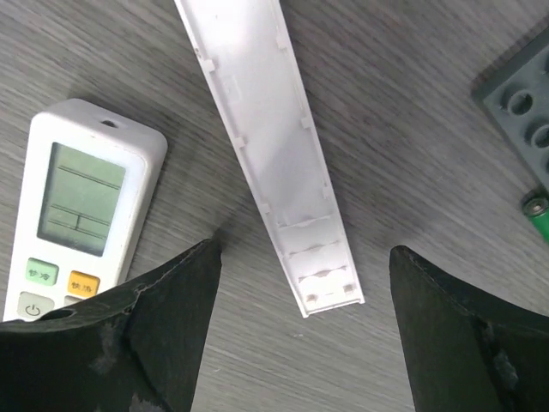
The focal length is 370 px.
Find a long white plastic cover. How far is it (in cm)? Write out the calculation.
Pixel: (263, 129)
Endpoints: (239, 163), (316, 133)
Size in pixels = √((316 - 239)² + (163 - 133)²) = 83 px
True size ≈ 2.9 cm
Depth = focal length · true size / size in pixels = 370 · 2.9 / 83 = 12.9 cm
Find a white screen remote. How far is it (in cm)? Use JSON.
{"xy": [82, 206], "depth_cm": 12.0}
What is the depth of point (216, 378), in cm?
19.4
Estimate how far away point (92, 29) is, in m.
0.11
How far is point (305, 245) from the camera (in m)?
0.15
